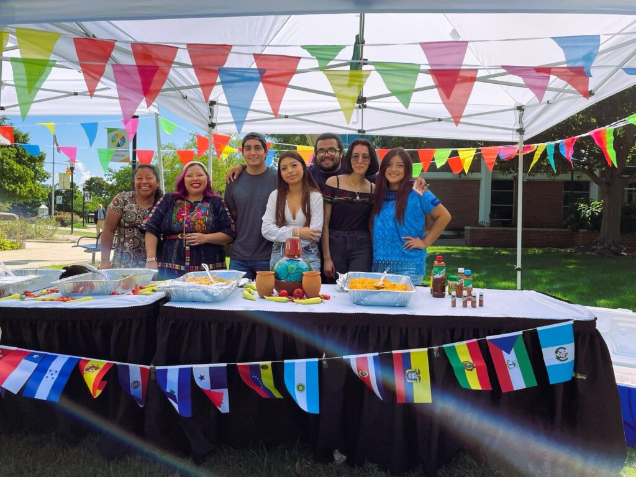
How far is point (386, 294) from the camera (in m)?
1.956
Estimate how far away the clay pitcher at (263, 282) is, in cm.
206.8
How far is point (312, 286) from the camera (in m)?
2.041
